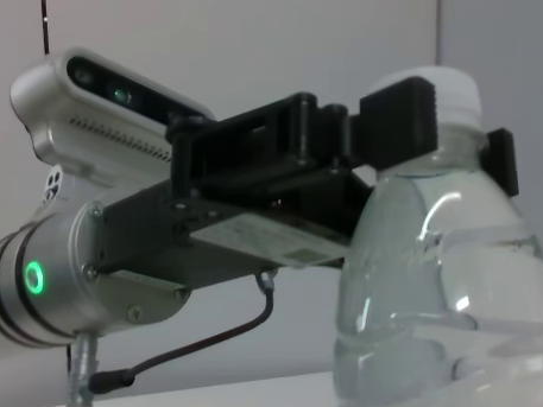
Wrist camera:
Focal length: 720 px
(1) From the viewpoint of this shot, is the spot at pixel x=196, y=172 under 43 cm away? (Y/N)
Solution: Y
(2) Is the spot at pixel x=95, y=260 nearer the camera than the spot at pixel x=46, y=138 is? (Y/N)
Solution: Y
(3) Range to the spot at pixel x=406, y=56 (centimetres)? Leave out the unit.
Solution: 77.3
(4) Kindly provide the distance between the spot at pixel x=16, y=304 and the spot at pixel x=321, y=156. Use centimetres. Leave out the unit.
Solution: 17.0
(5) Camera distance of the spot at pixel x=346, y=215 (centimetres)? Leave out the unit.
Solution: 23.2
